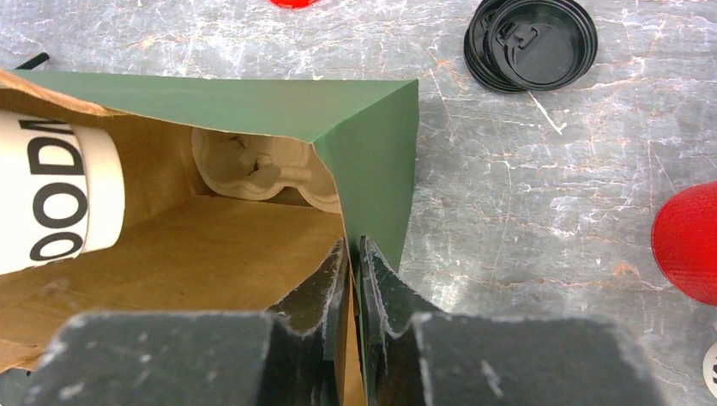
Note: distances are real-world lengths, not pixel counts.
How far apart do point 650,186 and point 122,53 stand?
0.603 meters

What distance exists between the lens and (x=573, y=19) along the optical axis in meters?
0.324

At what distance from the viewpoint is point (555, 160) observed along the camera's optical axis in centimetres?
35.2

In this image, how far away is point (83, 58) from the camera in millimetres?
475

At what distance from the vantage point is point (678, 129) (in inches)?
13.23

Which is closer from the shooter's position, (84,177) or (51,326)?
(84,177)

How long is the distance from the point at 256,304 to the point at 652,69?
406 mm

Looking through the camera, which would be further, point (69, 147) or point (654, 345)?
point (654, 345)

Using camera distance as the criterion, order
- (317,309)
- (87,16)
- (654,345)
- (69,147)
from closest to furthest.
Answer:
(317,309) < (69,147) < (654,345) < (87,16)

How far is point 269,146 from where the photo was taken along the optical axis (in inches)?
14.07

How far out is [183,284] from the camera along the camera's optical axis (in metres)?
0.229

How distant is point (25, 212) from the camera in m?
0.142

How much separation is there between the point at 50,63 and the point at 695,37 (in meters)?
0.733

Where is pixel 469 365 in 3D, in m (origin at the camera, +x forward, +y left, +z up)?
(0.031, -0.010, -0.014)

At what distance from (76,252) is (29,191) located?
3.9 centimetres

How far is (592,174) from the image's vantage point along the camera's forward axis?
0.344 metres

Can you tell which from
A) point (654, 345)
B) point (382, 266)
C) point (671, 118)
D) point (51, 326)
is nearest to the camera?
point (382, 266)

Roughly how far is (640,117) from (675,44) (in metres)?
0.078

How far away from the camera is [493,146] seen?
36.4 cm

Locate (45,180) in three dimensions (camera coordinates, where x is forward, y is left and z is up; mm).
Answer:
(147, 126, 9)

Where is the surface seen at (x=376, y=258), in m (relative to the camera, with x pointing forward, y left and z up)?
(0.121, -0.006, -0.018)

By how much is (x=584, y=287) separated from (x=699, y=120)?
18.5 cm

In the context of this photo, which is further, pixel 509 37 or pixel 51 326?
pixel 509 37
